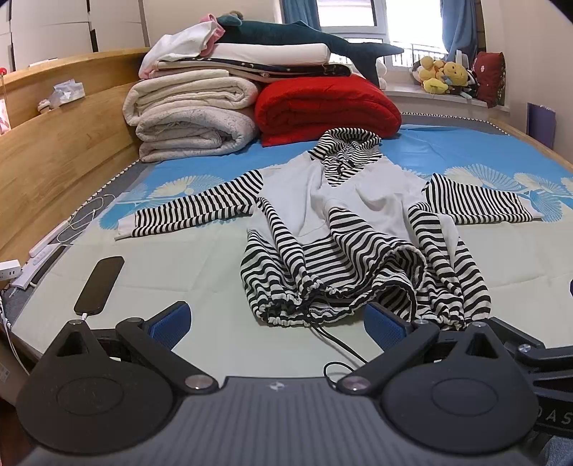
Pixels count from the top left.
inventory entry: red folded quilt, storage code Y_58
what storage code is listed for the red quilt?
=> it's Y_58
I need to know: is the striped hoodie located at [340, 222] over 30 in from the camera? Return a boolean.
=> false
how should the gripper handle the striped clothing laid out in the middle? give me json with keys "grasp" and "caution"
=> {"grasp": "pinch the fabric at a shoulder or sleeve", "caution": "lift slowly and don't snag the drawstring"}
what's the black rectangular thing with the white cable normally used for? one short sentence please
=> it's a phone, normally used for calls, messages and apps.
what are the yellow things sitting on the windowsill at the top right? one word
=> plushies
